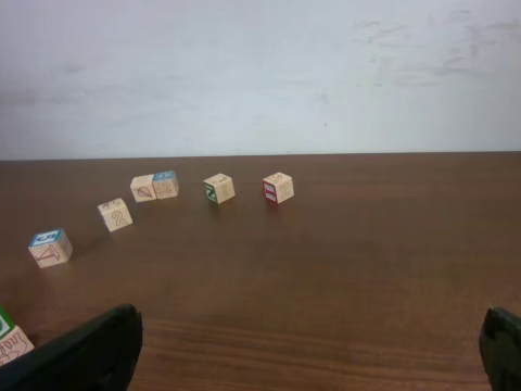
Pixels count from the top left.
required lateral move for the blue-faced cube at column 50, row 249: left
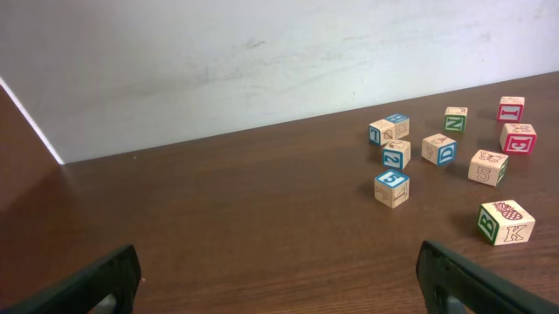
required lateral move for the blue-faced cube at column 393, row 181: right
